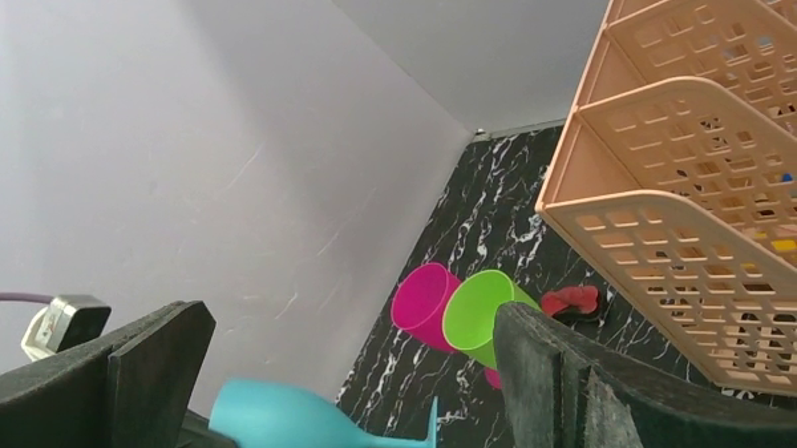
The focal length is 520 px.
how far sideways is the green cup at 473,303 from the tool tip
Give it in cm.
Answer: 11.1 to the right
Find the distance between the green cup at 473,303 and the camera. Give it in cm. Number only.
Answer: 51.8
